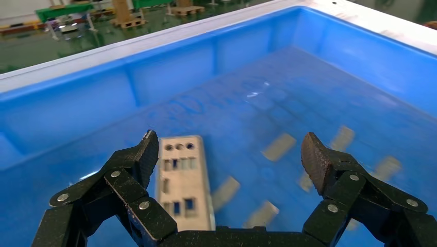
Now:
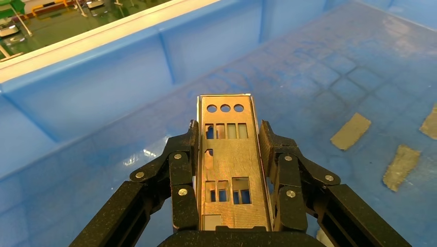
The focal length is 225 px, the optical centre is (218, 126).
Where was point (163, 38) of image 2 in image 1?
[128, 68]
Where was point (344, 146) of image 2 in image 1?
[273, 158]
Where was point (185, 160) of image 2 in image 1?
on the gripper
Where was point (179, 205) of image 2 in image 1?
on the gripper
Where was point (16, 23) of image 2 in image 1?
out of view
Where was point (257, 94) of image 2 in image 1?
[209, 117]
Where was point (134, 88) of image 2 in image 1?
[101, 108]
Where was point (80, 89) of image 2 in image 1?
[52, 107]
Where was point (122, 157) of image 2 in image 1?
[85, 168]
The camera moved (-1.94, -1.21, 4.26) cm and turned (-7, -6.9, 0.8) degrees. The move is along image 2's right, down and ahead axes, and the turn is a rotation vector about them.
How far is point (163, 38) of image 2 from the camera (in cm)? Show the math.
In image 1: (128, 68)
Lens distortion: small
Corrected for the turn = (128, 68) rotated by (7, 6.9, -0.8) degrees = (154, 42)
Parallax in x = 154 - 163 = -9 px, too small to triangulate
Depth by eye ~ 19.5 cm
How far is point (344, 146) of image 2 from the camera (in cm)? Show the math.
In image 1: (273, 158)
Lens distortion: small
Corrected for the turn = (273, 158) rotated by (7, 6.9, -0.8) degrees = (302, 130)
Parallax in x = 302 - 344 = -42 px
Pixels from centre = 302 - 218 = 84 px
Depth = (focal length * move right - pixels from centre * move ahead) / parallax = (225 * (-1.94) - 84 * 4.26) / (-42) = (-436.5 - 357.84) / (-42) = -794.34 / (-42) = 18.9 cm
